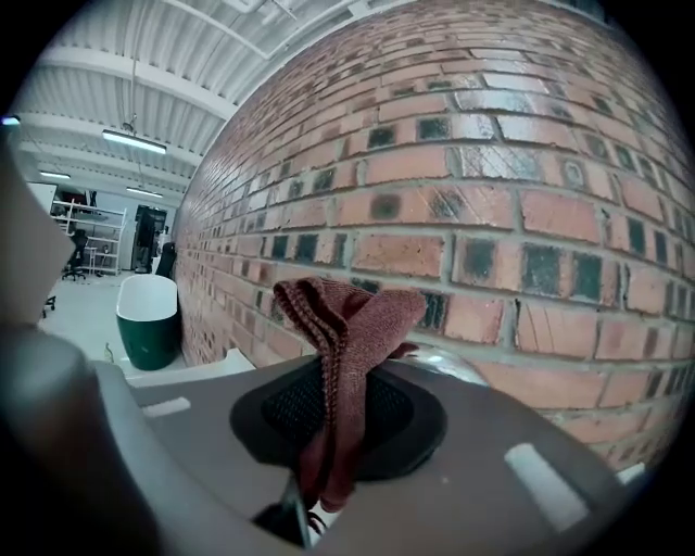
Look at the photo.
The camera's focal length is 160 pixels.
Question: Is pixel (404, 278) or is the cloth seen at (345, 357) the farther one from the camera?
Answer: I think pixel (404, 278).

Question: Estimate depth: pixel (415, 168).
Answer: Its depth is about 18.2cm.

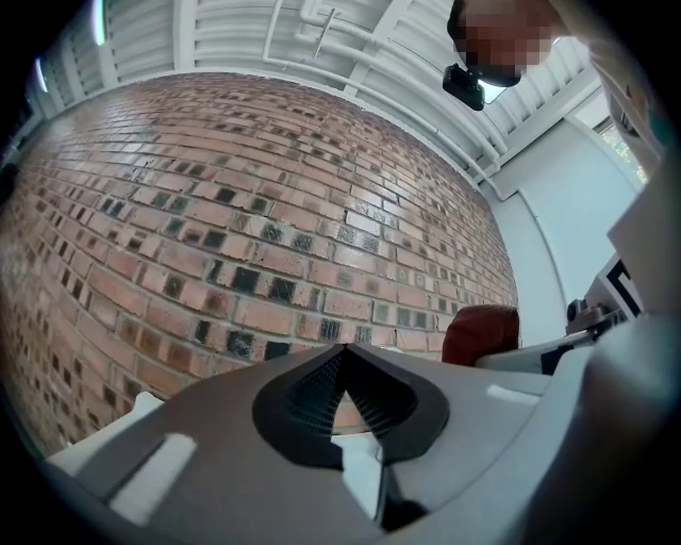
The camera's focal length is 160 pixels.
Question: Is the cloth seen at (480, 333) or is pixel (380, 229) the farther one from the camera?
Answer: I think pixel (380, 229).

Question: Estimate depth: pixel (225, 274).
Answer: Its depth is about 28.4cm.

